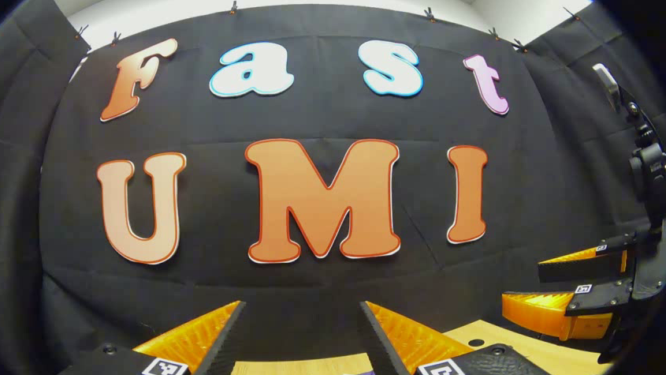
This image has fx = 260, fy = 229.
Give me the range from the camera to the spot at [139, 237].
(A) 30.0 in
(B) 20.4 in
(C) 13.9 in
B
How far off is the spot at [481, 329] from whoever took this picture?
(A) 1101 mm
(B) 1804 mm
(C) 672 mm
C
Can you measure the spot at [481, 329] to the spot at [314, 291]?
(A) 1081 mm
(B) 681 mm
B
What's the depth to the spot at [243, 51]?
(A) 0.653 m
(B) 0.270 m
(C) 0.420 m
A
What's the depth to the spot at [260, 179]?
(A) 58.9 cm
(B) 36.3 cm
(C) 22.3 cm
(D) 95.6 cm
A
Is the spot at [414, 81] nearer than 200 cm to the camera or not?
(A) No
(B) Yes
B
